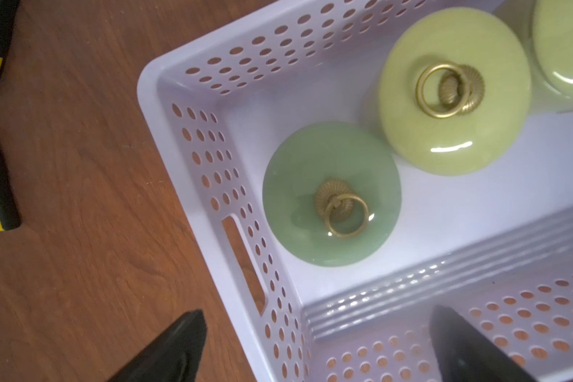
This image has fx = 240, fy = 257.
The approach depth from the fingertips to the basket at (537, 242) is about 11.1 centimetres.
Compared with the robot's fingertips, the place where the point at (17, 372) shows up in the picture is lower.
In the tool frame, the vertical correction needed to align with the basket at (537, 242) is 6.3 centimetres down.
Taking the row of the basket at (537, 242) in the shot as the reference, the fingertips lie below it.
